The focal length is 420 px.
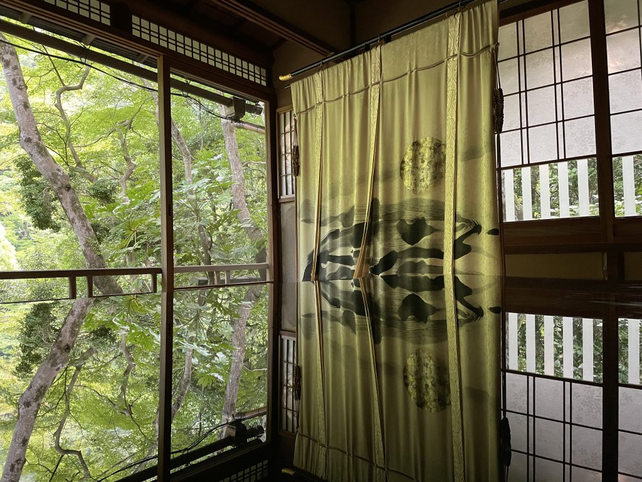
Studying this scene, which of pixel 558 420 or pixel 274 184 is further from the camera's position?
pixel 274 184

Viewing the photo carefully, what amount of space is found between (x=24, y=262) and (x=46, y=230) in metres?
0.72

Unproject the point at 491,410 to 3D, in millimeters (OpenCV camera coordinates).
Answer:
(253, 251, 626)

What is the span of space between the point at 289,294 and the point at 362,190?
5.25ft

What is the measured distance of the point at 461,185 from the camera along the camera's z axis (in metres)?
2.79

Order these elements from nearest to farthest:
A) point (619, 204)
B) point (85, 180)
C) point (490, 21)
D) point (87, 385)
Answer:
point (87, 385), point (490, 21), point (619, 204), point (85, 180)

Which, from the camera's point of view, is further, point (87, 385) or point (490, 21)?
point (490, 21)

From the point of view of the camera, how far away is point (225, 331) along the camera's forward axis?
1.19 meters

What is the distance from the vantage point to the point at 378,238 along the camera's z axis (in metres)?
3.34

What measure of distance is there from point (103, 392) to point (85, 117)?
23.3ft

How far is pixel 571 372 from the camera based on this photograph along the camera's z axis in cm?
81

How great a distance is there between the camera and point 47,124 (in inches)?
249

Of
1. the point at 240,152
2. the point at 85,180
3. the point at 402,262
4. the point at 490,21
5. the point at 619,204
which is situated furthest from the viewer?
the point at 240,152

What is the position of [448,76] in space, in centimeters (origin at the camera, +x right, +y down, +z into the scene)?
(87, -113, 288)

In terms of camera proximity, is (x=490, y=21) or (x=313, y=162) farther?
(x=313, y=162)

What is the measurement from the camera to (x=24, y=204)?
6184 millimetres

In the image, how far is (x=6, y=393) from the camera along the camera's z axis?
711 millimetres

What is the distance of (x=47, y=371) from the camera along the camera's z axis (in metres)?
0.81

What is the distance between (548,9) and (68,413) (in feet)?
11.8

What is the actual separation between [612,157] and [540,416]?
9.06 feet

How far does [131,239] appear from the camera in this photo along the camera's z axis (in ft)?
21.3

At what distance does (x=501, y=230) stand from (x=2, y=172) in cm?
692

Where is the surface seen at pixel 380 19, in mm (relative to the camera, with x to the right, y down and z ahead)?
(538, -1985, 3779)
